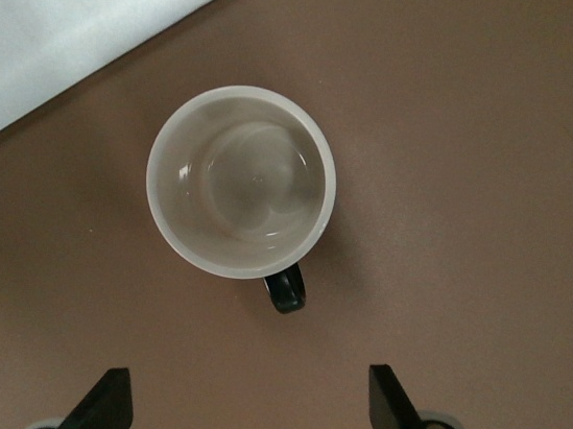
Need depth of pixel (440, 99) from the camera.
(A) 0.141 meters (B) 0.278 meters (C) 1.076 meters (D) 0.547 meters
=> B
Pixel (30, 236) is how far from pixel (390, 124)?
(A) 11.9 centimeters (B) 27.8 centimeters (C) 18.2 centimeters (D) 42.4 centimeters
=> B
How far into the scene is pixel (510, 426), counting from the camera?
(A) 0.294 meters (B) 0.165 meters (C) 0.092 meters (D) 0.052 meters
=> A
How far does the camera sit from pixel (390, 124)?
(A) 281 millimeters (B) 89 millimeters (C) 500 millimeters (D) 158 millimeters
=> A
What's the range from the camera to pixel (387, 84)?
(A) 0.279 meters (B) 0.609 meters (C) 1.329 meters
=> A
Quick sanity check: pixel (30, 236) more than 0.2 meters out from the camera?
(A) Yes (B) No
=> A
